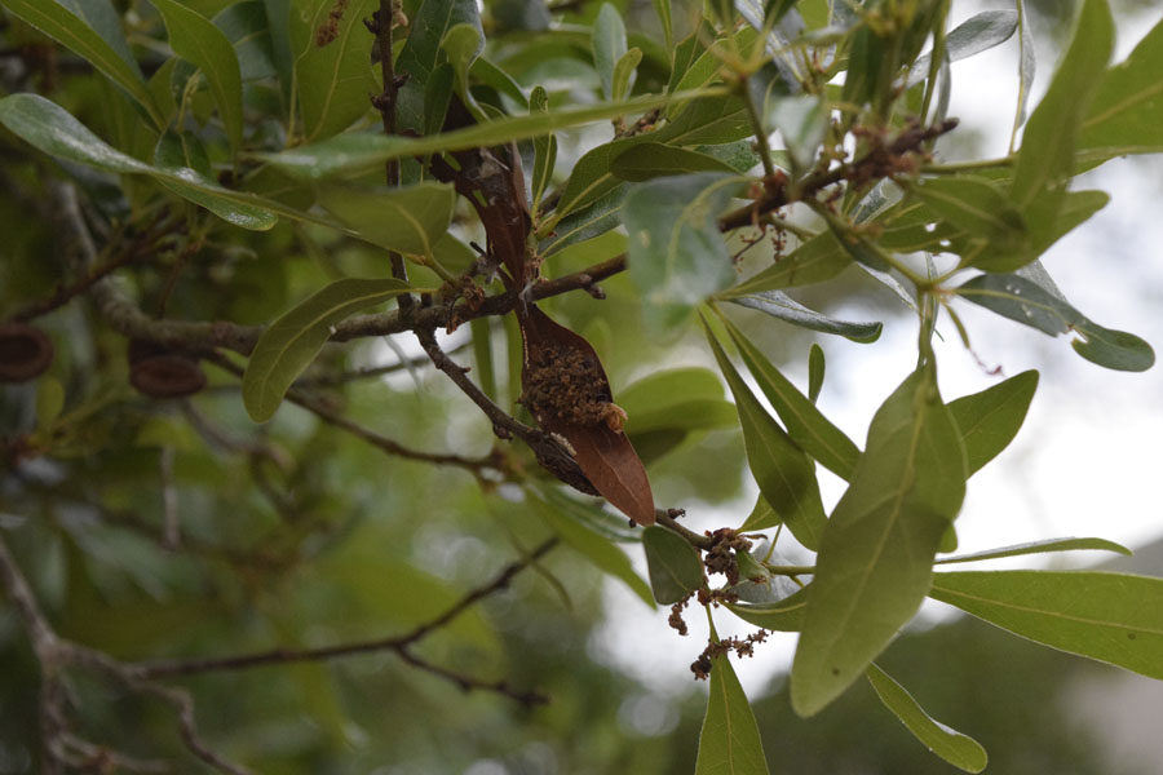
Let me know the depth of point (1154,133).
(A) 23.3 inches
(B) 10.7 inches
B
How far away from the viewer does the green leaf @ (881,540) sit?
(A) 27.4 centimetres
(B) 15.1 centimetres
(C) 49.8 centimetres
A
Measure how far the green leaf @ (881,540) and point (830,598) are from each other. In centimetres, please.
1.4 centimetres
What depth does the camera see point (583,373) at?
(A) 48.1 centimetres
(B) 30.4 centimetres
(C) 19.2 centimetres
B
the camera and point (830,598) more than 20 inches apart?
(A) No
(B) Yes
A
